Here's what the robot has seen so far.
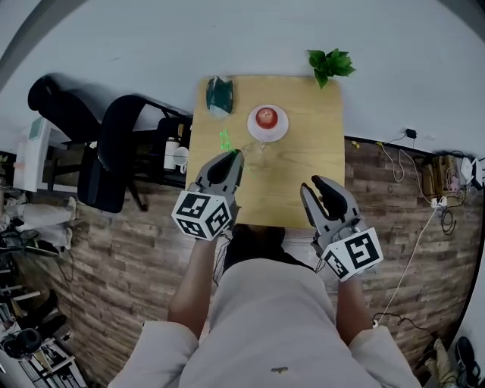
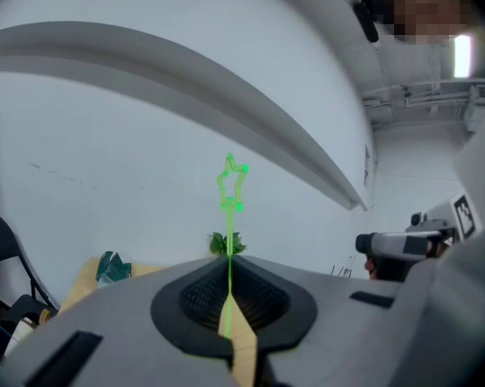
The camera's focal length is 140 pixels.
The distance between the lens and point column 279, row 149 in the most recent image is 76 cm.
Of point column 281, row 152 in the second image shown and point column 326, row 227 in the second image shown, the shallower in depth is point column 281, row 152 in the second image shown.
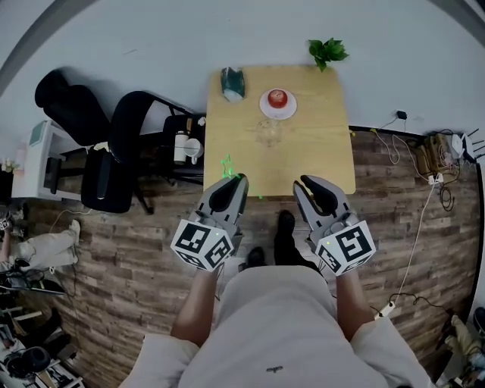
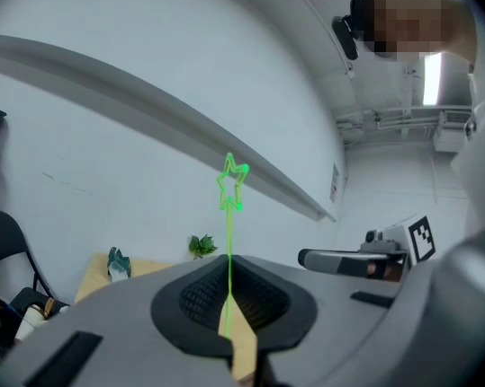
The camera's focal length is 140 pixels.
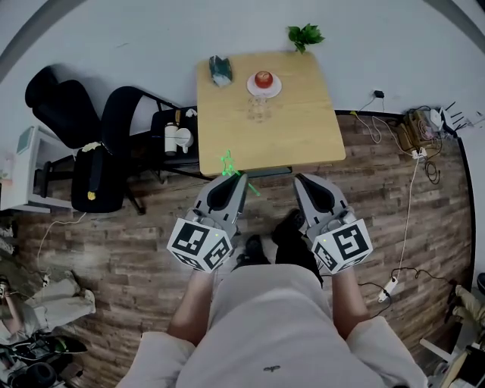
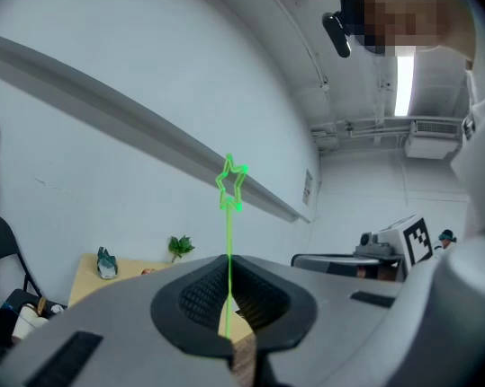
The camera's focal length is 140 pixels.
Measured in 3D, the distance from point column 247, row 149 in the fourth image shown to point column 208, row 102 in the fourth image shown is 34 cm.
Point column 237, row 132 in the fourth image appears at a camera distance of 68 cm.
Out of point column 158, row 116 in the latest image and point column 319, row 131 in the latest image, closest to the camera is point column 158, row 116 in the latest image.
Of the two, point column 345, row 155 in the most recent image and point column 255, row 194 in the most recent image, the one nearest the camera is point column 255, row 194 in the most recent image.
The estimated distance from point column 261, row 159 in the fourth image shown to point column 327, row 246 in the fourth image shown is 244 cm.
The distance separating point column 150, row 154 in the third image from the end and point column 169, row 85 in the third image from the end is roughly 33 cm.
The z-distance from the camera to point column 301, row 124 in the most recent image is 205 cm.
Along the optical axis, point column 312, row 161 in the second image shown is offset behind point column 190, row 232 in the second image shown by 41 cm.
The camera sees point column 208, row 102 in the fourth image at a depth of 56 cm.
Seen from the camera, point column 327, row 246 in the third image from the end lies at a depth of 233 cm.
